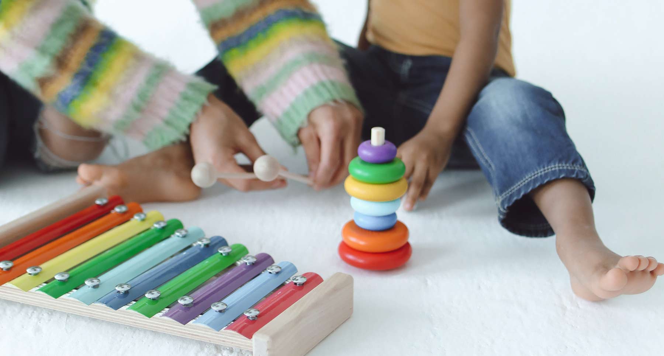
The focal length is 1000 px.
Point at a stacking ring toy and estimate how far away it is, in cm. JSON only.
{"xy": [375, 258], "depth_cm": 102.8}
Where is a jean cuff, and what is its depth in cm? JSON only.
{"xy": [526, 208], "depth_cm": 108.9}
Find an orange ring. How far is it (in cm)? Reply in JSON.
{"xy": [374, 237], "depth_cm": 103.0}
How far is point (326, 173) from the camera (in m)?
1.190
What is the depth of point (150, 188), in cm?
120.2
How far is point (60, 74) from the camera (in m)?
1.140
